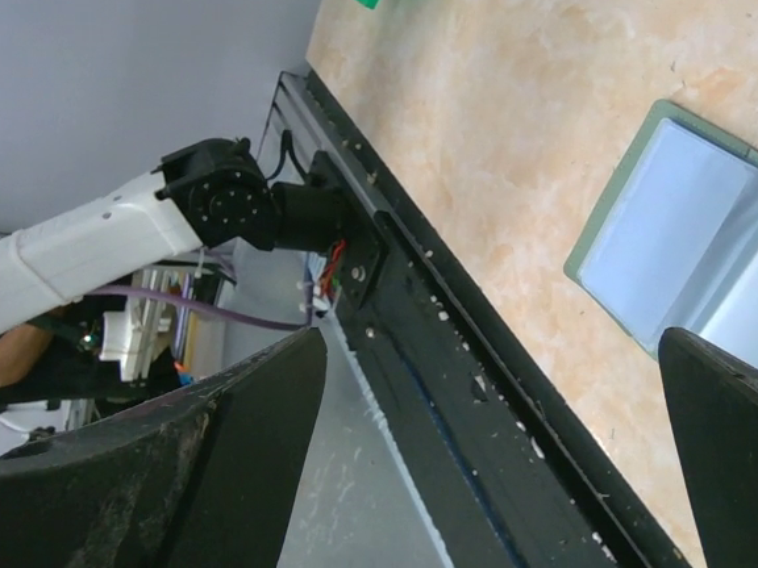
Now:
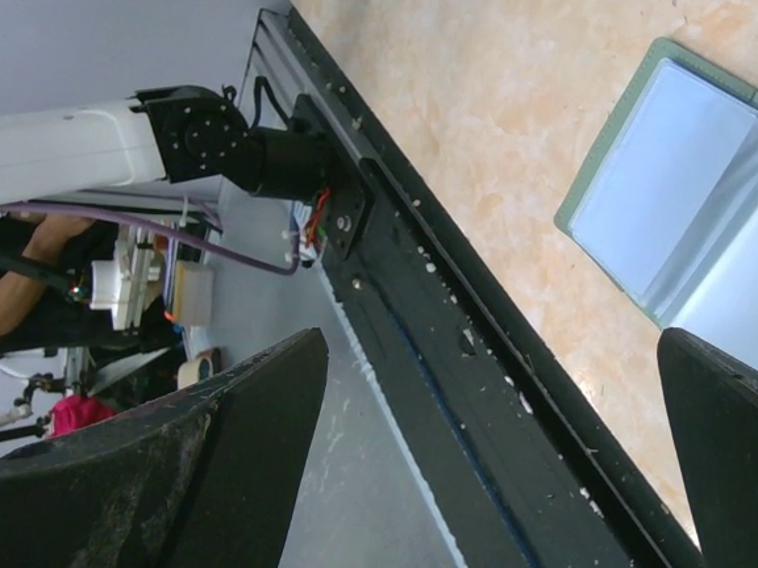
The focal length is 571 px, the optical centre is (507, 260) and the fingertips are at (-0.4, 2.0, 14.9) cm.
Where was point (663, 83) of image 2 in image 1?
[665, 141]
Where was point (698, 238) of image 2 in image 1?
[701, 284]
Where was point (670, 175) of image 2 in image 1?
[673, 225]
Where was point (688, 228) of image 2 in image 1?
[692, 275]
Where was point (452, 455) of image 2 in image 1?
[463, 502]
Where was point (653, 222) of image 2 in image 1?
[658, 270]
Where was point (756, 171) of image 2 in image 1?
[753, 221]
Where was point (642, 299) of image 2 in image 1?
[650, 343]
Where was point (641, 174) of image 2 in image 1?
[646, 224]
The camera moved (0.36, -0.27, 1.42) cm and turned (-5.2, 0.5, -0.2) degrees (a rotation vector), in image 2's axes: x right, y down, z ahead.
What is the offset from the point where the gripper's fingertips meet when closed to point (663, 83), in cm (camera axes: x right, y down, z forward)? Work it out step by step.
In image 1: (665, 141)
Lens distortion: small
Without the rotation = (665, 141) rotated by (5.2, -0.5, 0.2) degrees = (664, 87)
Disparity in y = 87 - 83 = 4 px, too small to triangulate
Depth ≈ 24.5 cm
Right of the camera = (x - centre x) · depth / focal length = (663 - 507) · 24.5 / 571 = 6.7 cm
Down from the camera = (y - centre y) · depth / focal length = (83 - 260) · 24.5 / 571 = -7.6 cm
Offset = (right, down, depth) - fingertips = (6.7, -7.6, 24.5) - (-0.4, 2.0, 14.9) = (7.1, -9.6, 9.6) cm
If I closed now, would that point be between the fingertips? no
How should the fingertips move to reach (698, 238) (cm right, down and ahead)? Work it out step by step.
In image 1: (701, 284)
Lens distortion: small
Without the rotation = (701, 284) rotated by (5.2, -0.5, 0.2) degrees = (696, 233)
Disparity in y = 233 - 238 = -5 px, too small to triangulate
Depth ≈ 23.3 cm
Right of the camera = (x - centre x) · depth / focal length = (698 - 507) · 23.3 / 571 = 7.8 cm
Down from the camera = (y - centre y) · depth / focal length = (238 - 260) · 23.3 / 571 = -0.9 cm
Offset = (right, down, depth) - fingertips = (7.8, -0.9, 23.3) - (-0.4, 2.0, 14.9) = (8.2, -2.9, 8.4) cm
If I closed now, would that point be between the fingertips? no
